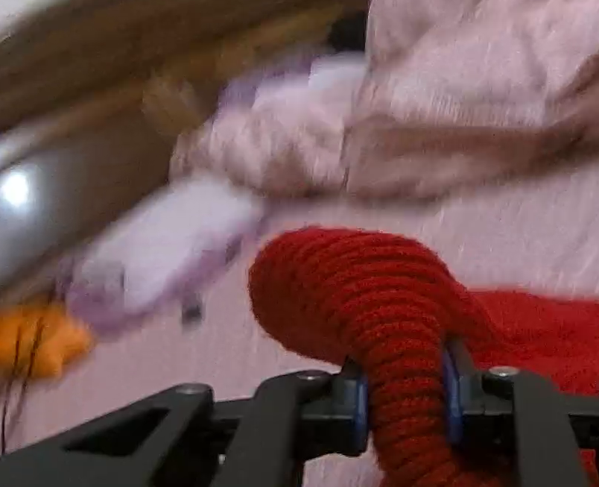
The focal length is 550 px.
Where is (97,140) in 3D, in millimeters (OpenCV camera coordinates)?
(-485, -235, 1242)

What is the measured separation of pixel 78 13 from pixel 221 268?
903 mm

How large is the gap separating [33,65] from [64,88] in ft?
0.341

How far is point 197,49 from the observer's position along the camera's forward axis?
1520 mm

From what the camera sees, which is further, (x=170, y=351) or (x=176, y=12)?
(x=176, y=12)

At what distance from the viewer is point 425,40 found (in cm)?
103.5

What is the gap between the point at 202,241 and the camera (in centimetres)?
90.8

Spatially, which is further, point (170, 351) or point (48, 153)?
point (48, 153)

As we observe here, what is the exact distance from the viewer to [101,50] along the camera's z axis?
1329mm

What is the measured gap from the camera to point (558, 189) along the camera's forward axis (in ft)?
1.828

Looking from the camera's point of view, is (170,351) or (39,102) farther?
(39,102)

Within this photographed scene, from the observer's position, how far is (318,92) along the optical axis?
1428mm

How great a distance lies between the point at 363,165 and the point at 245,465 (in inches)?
28.49

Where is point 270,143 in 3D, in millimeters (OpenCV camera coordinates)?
(-55, -177, 981)

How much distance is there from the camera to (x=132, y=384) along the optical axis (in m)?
0.582

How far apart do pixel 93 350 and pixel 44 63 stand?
0.845 metres

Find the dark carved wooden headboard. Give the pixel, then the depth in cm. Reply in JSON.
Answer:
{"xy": [93, 54], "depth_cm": 131.7}

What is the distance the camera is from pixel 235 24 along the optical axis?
161.1 centimetres
